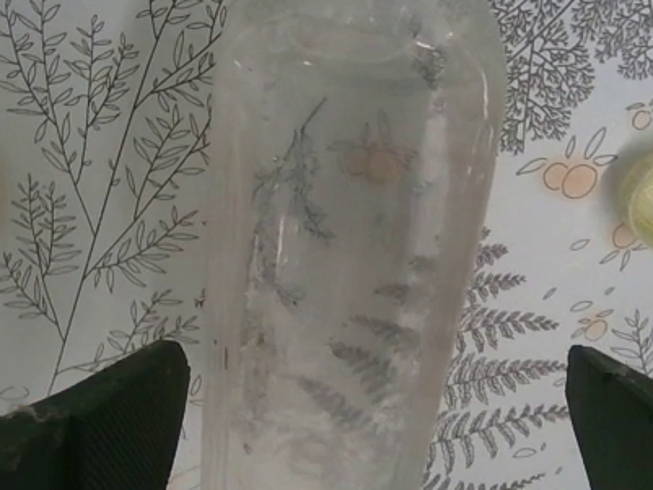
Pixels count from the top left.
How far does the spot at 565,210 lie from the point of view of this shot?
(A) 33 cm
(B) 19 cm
(B) 19 cm
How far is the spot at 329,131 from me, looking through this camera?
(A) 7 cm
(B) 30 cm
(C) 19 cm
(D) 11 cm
(C) 19 cm
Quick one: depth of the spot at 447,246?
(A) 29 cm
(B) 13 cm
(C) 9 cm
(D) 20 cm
(D) 20 cm
